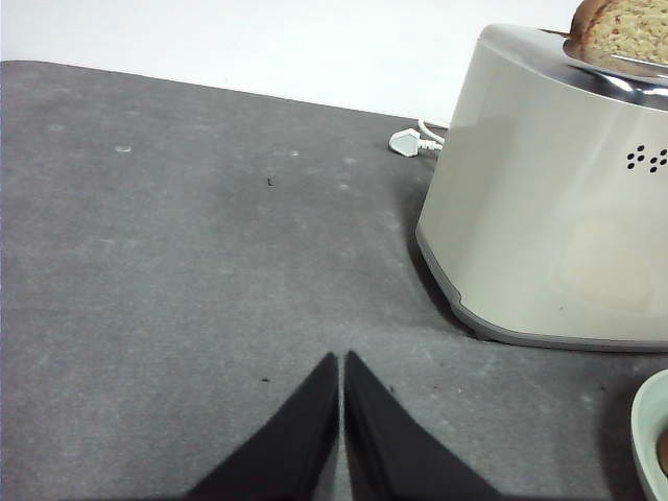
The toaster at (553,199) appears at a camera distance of 26.1 cm.
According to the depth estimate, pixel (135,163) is 45.2 cm from the camera.
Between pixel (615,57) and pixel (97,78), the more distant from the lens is pixel (97,78).
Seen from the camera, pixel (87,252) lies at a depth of 33.2 cm.
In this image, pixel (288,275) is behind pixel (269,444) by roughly 27.4 cm.
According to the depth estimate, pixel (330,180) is 50.6 cm from the camera.
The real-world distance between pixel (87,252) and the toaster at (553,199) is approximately 30.3 cm.
